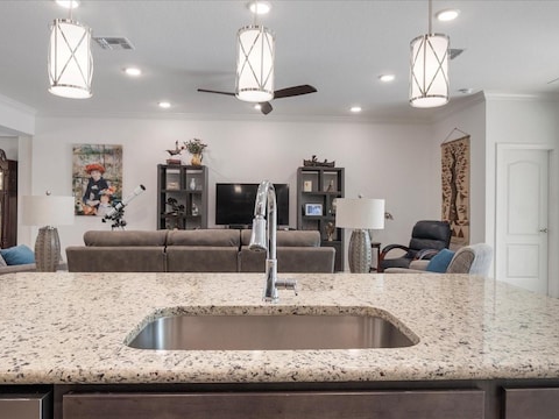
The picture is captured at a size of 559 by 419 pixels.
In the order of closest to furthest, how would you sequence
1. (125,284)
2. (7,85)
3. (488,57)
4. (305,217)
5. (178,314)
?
1. (178,314)
2. (125,284)
3. (488,57)
4. (7,85)
5. (305,217)

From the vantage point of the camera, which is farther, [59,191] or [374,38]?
[59,191]

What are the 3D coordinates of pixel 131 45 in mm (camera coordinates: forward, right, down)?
(3691, -1349, -1489)

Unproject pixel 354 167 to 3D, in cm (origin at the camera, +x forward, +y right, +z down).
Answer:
(648, 121, -69)

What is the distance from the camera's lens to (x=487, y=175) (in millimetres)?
4928

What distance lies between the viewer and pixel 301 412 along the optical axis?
741mm

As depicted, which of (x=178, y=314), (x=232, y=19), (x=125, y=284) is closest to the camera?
(x=178, y=314)

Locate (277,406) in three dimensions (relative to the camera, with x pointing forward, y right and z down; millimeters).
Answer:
(741, -3, 363)

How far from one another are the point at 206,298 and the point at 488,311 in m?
0.84

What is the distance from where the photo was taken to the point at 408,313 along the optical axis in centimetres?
114

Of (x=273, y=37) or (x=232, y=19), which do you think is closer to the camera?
(x=273, y=37)

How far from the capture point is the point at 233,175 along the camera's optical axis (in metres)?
6.42

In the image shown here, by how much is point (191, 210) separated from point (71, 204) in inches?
112

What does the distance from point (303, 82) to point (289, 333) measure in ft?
12.9

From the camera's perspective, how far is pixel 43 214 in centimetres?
326

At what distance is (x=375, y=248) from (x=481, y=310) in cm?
502

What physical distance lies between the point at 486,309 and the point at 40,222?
3.26 meters

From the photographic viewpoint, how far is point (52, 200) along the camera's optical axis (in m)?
3.28

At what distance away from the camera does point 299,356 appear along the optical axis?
79 cm

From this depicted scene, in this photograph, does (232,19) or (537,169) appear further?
(537,169)

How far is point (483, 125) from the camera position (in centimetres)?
496

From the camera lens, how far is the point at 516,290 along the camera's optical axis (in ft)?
4.91

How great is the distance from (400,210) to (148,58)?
4.37 meters
